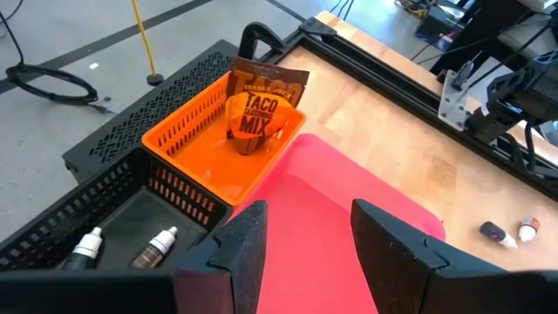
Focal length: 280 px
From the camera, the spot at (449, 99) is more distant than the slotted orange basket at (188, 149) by 19.8 cm.
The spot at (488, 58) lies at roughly 72.1 cm from the camera.
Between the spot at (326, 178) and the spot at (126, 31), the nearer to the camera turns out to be the spot at (326, 178).
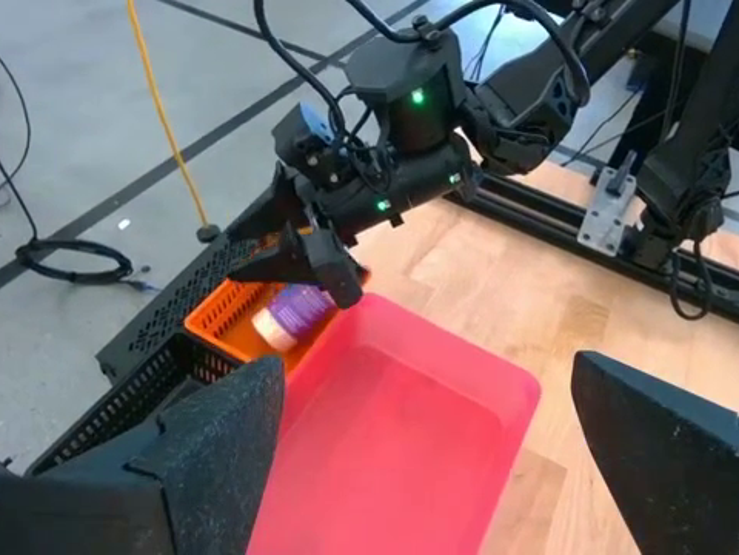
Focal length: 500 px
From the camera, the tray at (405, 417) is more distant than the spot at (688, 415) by 38.8 cm.
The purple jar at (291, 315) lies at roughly 46.2 cm from the camera.
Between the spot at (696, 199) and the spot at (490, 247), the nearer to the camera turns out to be the spot at (696, 199).
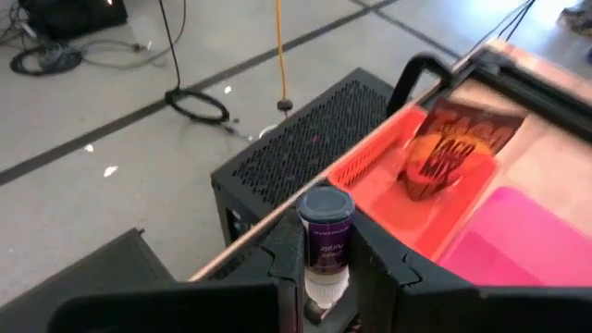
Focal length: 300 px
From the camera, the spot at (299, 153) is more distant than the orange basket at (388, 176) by 36.1 cm.
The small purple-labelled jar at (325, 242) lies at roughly 9.2 cm from the camera.
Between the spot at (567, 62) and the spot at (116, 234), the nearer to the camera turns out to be the spot at (116, 234).
